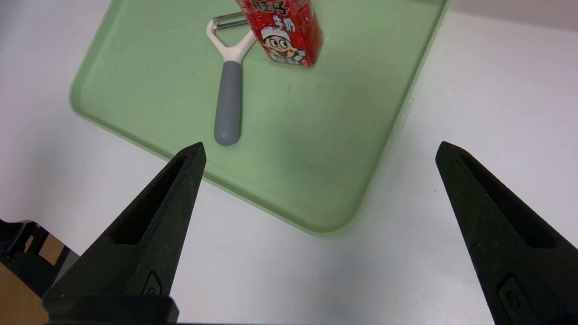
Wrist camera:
Range to pixel (250, 243)? [cm] Digits only.
27.8

Range to pixel (276, 203)? [cm] Digits only.
27.6

Range to pixel (153, 260)? [cm] Digits only.
7.5

